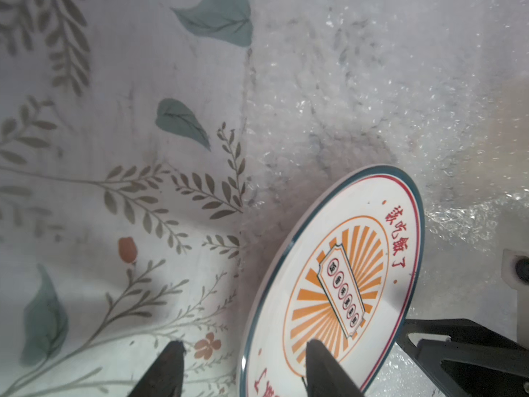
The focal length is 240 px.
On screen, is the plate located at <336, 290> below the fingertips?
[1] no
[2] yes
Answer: [1] no
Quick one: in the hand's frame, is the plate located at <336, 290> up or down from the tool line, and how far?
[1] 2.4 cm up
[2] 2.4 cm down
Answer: [2] 2.4 cm down
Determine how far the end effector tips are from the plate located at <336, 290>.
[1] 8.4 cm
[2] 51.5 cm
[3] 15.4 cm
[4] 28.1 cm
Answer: [1] 8.4 cm
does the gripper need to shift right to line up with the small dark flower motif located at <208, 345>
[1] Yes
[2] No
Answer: [2] No
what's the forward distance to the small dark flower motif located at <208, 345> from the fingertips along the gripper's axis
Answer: 1.3 cm
